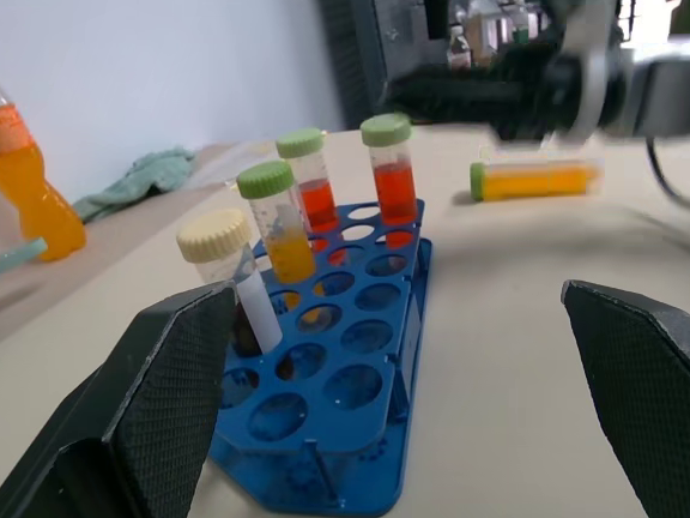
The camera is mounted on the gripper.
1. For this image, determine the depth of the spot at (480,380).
25.8 cm
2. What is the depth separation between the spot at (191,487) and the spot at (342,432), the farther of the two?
11.8 cm
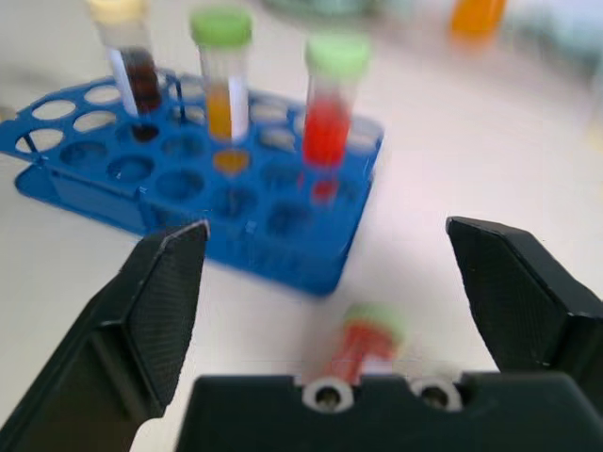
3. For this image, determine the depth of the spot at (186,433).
4.4 cm
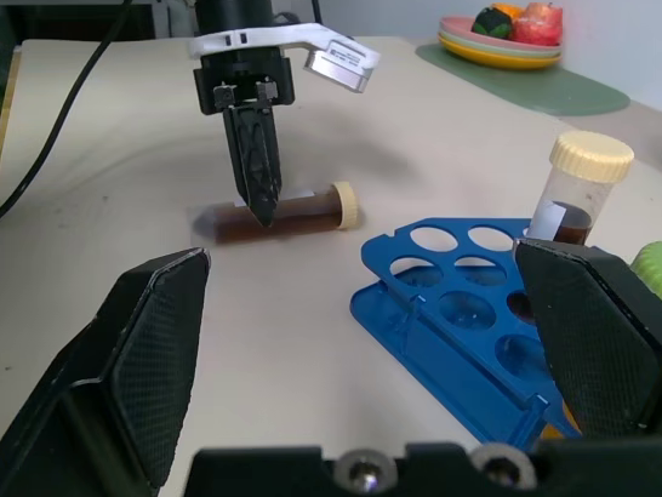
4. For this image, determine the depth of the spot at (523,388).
19.3 cm
